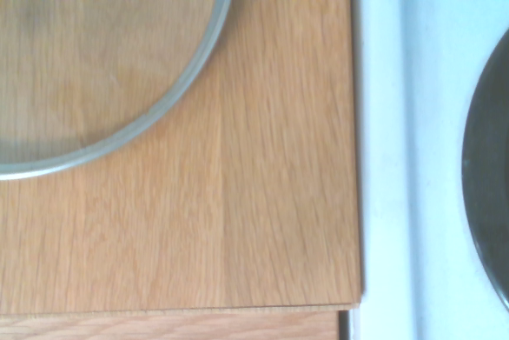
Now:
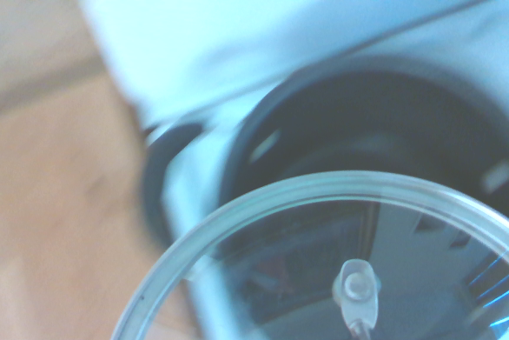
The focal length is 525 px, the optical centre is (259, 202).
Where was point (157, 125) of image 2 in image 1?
out of view
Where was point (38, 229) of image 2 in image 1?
out of view
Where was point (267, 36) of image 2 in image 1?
out of view
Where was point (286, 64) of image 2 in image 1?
out of view
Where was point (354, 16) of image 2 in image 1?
out of view
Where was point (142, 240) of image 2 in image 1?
out of view
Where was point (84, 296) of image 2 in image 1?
out of view
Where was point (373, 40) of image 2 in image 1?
out of view
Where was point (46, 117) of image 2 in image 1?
out of view
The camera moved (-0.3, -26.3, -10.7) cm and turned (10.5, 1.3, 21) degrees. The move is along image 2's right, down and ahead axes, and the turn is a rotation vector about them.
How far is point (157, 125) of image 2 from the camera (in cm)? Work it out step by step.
Same point in image 1: out of view, so can't triangulate
Depth ≈ 38.3 cm
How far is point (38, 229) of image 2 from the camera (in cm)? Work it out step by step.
Same point in image 1: out of view, so can't triangulate
Depth ≈ 36.5 cm
